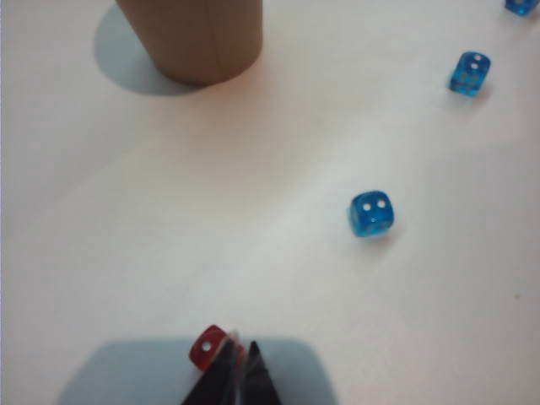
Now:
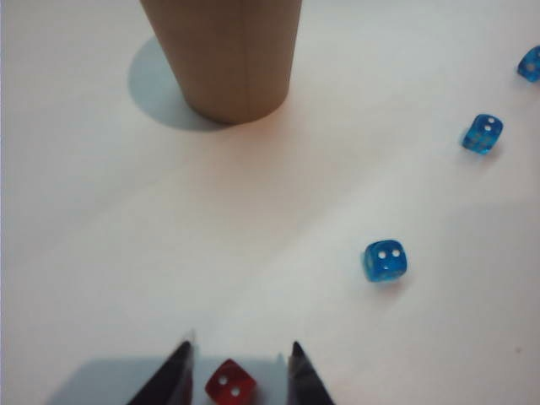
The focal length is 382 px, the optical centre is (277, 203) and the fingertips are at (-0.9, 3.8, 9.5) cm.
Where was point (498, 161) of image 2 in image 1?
[487, 102]
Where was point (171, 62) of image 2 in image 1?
[135, 27]
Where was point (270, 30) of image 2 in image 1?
out of view
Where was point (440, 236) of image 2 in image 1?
[428, 184]
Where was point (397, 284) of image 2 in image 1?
[386, 237]
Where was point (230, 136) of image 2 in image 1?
[203, 98]
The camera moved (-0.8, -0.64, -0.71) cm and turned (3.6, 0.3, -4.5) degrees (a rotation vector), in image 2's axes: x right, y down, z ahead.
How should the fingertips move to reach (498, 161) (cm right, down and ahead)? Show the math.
In image 1: (487, 102)
Lens distortion: small
Without the rotation = (487, 102) rotated by (-3.6, -0.3, 4.5) degrees = (488, 144)
Disparity in y = 144 - 161 = -17 px
Pixels from centre = 144 - 203 = -59 px
Depth = (focal length × move down - pixels from centre × move ahead) / disparity = (382 × (-0.64) - (-59) × (-0.71)) / (-17) = (-244.48 - 41.89) / (-17) = -286.37 / (-17) = 16.8 cm
Right of the camera = (x - centre x) × depth / focal length = (498 - 277) × 16.8 / 382 = 9.7 cm
Down from the camera = (y - centre y) × depth / focal length = (161 - 203) × 16.8 / 382 = -1.8 cm
Offset = (right, down, depth) - fingertips = (9.7, -1.8, 16.8) - (-0.9, 3.8, 9.5) = (10.6, -5.6, 7.3) cm
Between the fingers? no
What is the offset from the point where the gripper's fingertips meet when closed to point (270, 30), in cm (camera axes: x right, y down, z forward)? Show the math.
In image 1: out of view, so can't triangulate
Depth by eye ≈ 13.4 cm
Right of the camera = (x - centre x) × depth / focal length = (270 - 277) × 13.4 / 382 = -0.2 cm
Down from the camera = (y - centre y) × depth / focal length = (30 - 203) × 13.4 / 382 = -6.1 cm
Offset = (right, down, depth) - fingertips = (-0.2, -6.1, 13.4) - (-0.9, 3.8, 9.5) = (0.7, -9.9, 3.9) cm
Between the fingers? no
